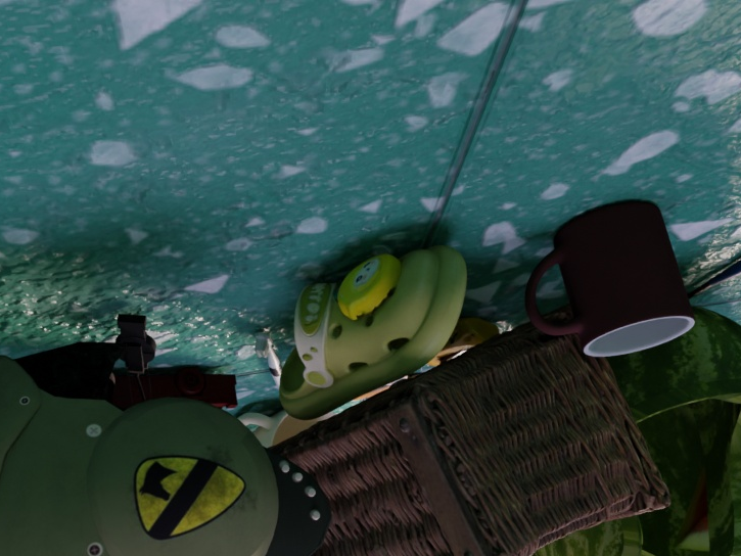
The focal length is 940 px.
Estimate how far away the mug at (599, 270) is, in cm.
63.1
